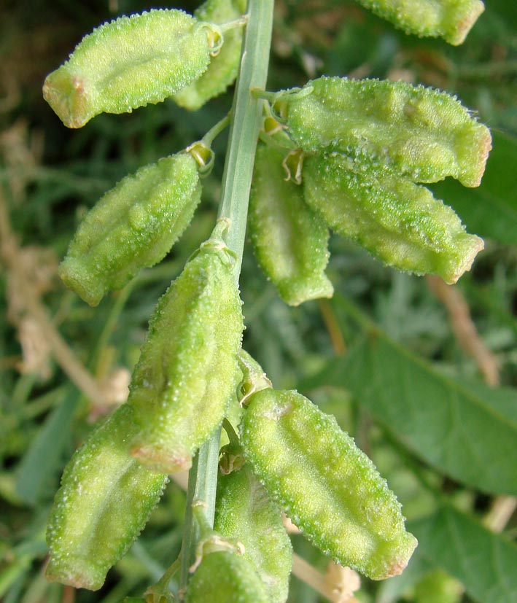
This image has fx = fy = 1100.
**Question:** I need the width of the dried brown stem at pixel <465, 329>.
**Answer:** 0.2 cm

**Question:** Which would the camera see as farther away: the elongated green capsule at pixel <187, 363> or the dried brown stem at pixel <465, 329>?
**Answer:** The dried brown stem

**Question:** Grasp planning: width of the elongated green capsule at pixel <187, 363>?
**Answer:** 0.5 cm

**Question:** What's the physical length of the elongated green capsule at pixel <187, 363>?
**Answer:** 1.2 cm

